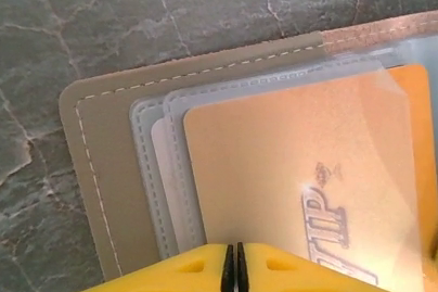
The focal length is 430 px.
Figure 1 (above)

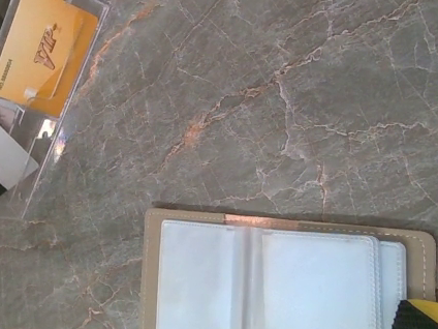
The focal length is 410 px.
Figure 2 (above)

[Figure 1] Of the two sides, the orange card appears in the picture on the right.
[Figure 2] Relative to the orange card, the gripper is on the right.
